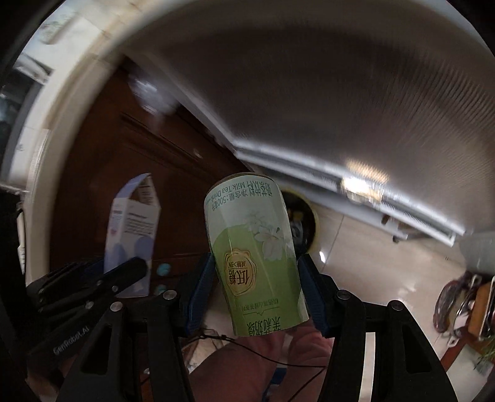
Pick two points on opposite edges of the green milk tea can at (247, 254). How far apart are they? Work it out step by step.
Real size ≈ 5.3 cm
Edges: (215, 261), (293, 245)
Size in the image = √((293 − 215)² + (261 − 245)²) = 80 px
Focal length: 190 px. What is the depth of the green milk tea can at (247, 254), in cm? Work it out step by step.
Depth = focal length × real size / size in the image = 190 × 5.3 / 80 = 12.6 cm
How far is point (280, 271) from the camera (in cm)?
11.2
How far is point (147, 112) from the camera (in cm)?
23.9
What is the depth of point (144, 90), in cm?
20.1
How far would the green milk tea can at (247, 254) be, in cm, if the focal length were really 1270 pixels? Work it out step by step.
Depth = focal length × real size / size in the image = 1270 × 5.3 / 80 = 84.1 cm
